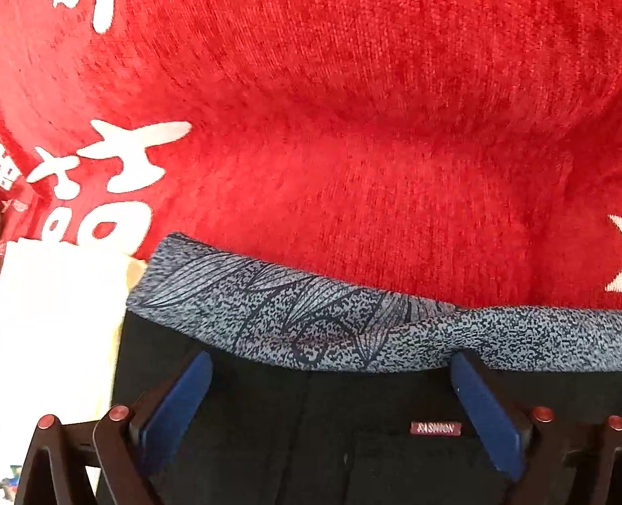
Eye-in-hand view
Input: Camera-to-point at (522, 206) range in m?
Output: 0.135 m.
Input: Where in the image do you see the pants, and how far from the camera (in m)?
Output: (375, 491), 0.084 m
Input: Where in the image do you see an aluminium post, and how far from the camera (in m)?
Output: Can't see any aluminium post.
